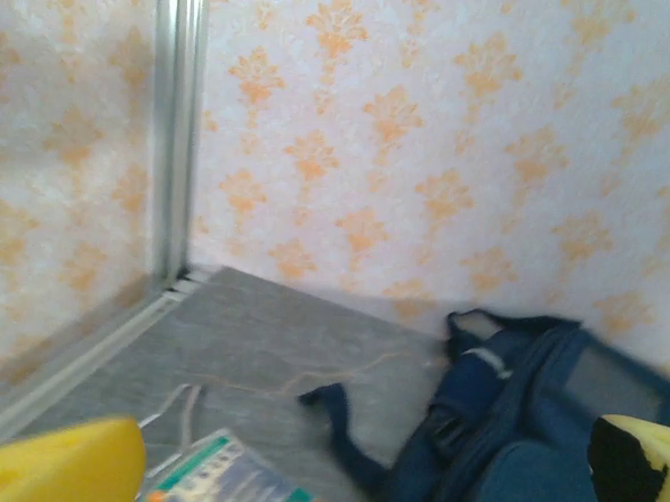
Compute the distance from the fingertips to the bag located at (493, 464).
(1) 356 mm
(2) 142 mm
(3) 225 mm
(4) 90 mm
Answer: 3
